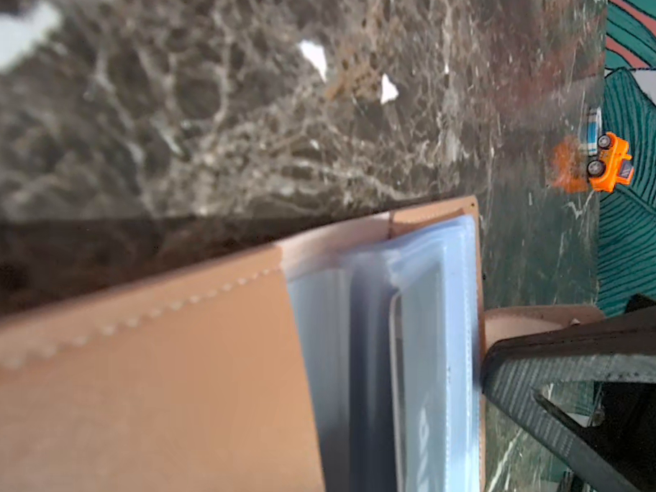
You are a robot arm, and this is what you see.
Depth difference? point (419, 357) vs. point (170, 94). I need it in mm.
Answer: Approximately 38 millimeters.
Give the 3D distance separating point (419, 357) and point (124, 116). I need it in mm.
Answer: Around 74 millimeters.
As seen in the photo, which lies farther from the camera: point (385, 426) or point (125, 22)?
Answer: Point (385, 426) is farther.
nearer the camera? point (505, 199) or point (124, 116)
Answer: Point (124, 116) is in front.
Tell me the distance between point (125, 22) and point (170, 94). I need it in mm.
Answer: Somewhere around 9 millimeters.
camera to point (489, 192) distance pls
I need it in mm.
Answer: About 184 millimeters.
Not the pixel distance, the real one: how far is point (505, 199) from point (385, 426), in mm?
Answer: My estimate is 137 millimeters.
